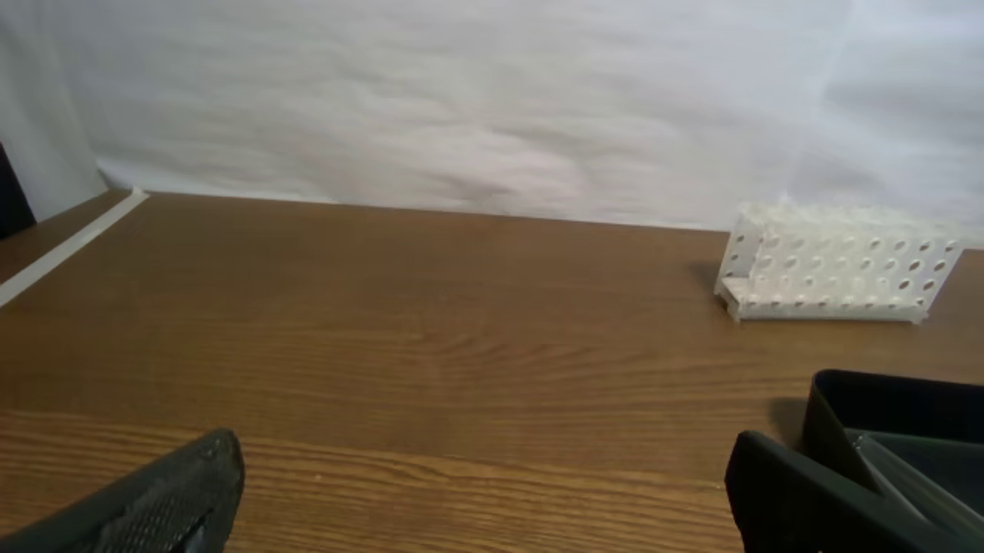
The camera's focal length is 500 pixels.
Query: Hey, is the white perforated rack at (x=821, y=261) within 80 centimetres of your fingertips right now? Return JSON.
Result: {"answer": true}
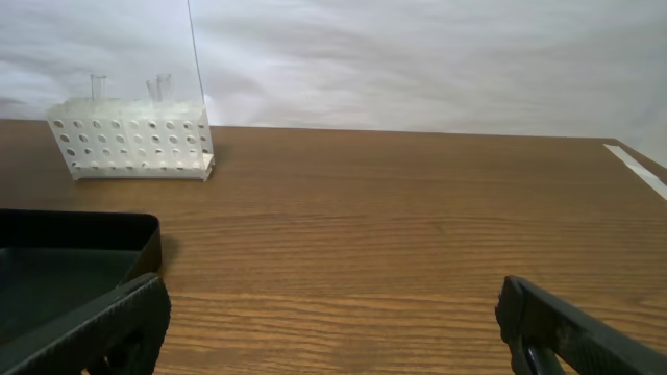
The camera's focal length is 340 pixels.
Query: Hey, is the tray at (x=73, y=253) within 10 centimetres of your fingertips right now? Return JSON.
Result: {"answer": false}
